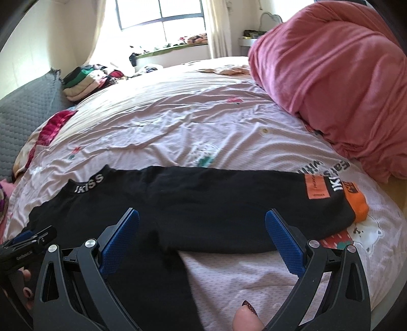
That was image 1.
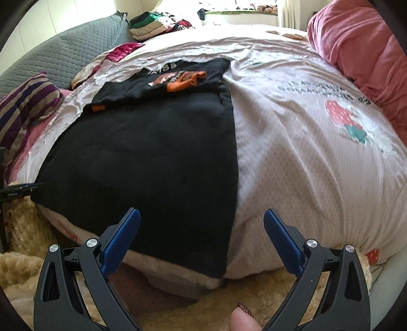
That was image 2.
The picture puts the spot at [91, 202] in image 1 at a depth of 262 millimetres.
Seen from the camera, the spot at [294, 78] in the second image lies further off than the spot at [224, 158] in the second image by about 102 millimetres.
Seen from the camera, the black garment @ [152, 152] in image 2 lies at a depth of 180 millimetres.
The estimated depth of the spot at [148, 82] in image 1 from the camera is 952 millimetres.
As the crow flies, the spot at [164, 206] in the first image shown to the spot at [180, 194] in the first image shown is 30 millimetres.
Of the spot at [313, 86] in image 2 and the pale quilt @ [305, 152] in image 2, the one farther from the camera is the spot at [313, 86] in image 2.
